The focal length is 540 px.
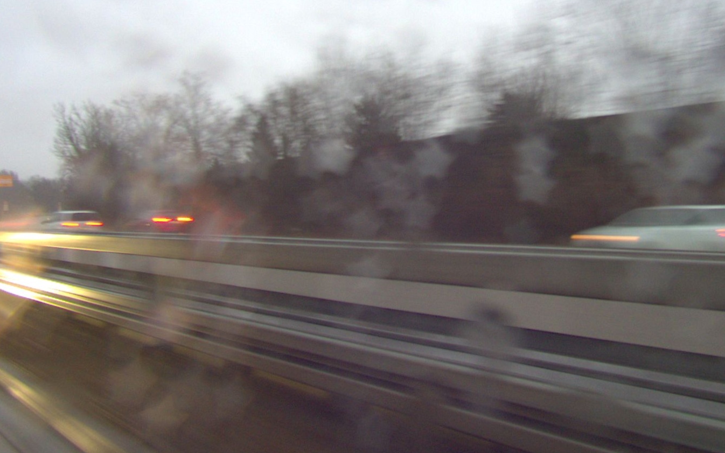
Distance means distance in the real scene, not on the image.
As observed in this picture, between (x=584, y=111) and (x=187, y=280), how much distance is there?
58.2 ft

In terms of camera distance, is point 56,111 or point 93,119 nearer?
point 93,119

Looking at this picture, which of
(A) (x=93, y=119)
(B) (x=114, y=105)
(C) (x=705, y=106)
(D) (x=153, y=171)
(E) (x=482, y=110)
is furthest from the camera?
(A) (x=93, y=119)

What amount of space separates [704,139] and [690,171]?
4.29 feet

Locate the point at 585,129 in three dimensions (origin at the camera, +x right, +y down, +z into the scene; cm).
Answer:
(1009, -426, 2358)

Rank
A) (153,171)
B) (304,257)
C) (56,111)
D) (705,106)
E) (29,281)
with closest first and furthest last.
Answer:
(29,281) → (304,257) → (705,106) → (153,171) → (56,111)

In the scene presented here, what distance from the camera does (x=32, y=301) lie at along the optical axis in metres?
8.83

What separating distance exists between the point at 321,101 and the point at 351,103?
6.66 ft

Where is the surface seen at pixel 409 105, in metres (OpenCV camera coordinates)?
(2.39, -5.93, 26.90)

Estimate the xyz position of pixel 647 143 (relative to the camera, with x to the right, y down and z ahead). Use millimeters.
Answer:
(11753, -3318, 21354)

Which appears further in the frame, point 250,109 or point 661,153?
point 250,109

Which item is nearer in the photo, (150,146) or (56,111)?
(150,146)

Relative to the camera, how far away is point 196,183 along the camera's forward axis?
138 feet

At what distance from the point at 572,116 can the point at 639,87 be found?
3145 millimetres

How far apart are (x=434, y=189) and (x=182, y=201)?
24.9 m

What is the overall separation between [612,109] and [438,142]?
37.4 ft

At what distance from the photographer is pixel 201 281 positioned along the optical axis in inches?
457

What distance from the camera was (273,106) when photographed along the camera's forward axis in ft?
102

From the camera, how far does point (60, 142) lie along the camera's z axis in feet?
227

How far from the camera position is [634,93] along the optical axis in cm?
1760

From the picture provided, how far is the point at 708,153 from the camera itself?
19.2m

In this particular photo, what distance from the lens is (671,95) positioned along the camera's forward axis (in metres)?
19.5

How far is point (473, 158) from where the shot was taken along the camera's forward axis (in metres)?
22.6
